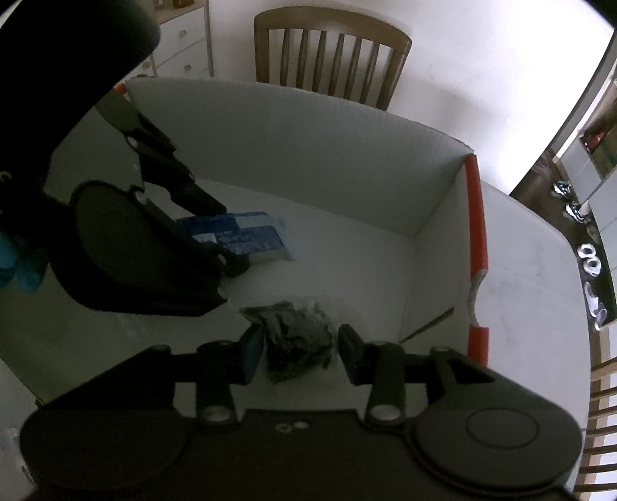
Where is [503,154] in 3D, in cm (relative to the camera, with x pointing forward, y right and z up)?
(81.2, 74.5, 40.2)

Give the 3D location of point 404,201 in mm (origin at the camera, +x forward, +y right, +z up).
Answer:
(212, 80, 48)

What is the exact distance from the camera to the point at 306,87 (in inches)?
32.27

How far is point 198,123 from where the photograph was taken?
0.650 feet

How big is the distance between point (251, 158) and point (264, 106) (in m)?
0.05

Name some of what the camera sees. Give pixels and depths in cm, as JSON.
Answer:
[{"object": "white table", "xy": [540, 278], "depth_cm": 24.4}, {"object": "box", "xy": [308, 144], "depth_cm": 19.4}]

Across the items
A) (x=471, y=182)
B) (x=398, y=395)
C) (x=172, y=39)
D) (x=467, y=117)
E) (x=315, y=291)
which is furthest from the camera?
(x=467, y=117)

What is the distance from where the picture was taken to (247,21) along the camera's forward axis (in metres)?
0.70

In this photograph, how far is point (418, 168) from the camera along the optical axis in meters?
0.18

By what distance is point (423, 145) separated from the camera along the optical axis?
0.16 meters

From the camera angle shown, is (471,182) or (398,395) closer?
(398,395)

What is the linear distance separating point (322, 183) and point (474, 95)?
85.6 centimetres

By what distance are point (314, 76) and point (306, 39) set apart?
13.4 centimetres

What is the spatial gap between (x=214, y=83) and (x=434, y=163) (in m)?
0.16

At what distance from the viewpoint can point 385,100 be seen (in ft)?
2.54

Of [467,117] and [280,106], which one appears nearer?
[280,106]

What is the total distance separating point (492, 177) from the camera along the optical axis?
3.020 feet

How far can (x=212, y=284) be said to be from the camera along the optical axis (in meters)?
0.13
